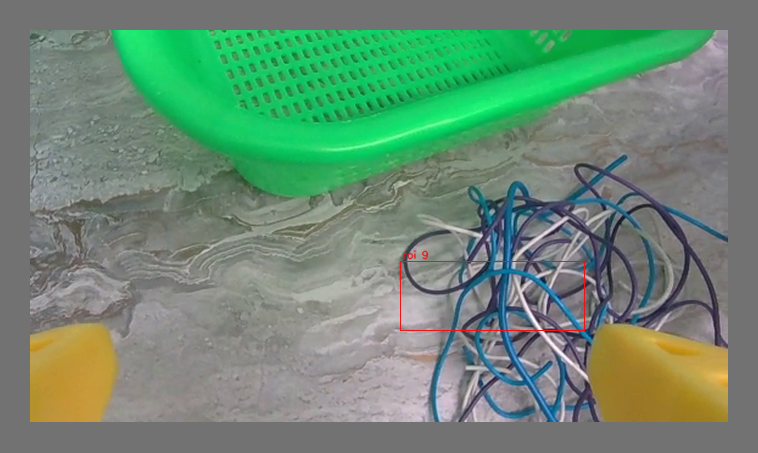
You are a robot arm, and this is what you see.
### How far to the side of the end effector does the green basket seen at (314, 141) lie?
left 1.1 cm

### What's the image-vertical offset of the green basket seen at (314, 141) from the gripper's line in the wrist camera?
up 1.9 cm

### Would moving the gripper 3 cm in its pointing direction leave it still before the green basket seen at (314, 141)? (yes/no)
yes

